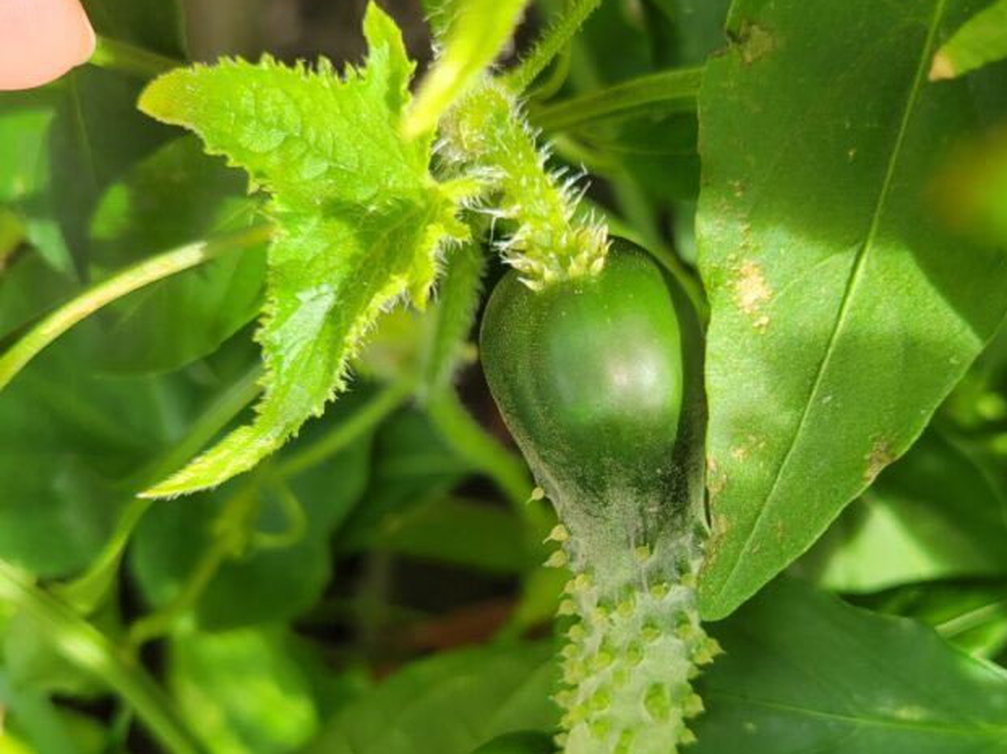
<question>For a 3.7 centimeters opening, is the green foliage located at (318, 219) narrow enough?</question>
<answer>yes</answer>
